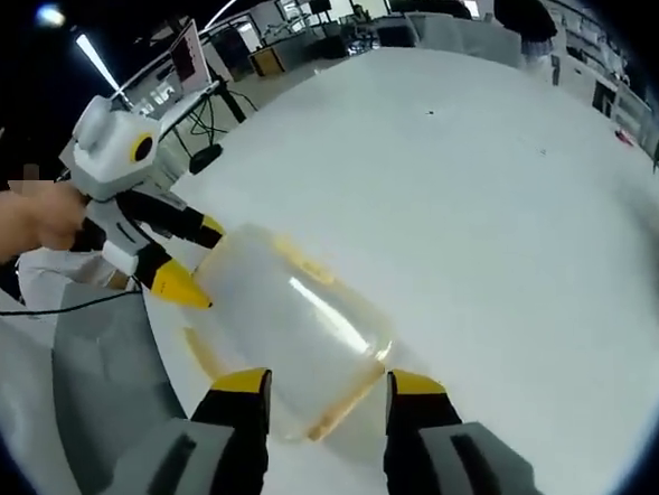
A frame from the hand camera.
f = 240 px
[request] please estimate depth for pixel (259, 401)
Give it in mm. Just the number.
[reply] 67
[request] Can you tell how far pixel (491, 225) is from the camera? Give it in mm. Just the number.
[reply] 212
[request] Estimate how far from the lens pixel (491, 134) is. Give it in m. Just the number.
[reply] 0.283
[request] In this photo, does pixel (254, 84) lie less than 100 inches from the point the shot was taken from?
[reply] No
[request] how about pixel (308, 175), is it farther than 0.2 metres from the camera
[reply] Yes
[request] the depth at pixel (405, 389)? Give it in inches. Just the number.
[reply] 3.3
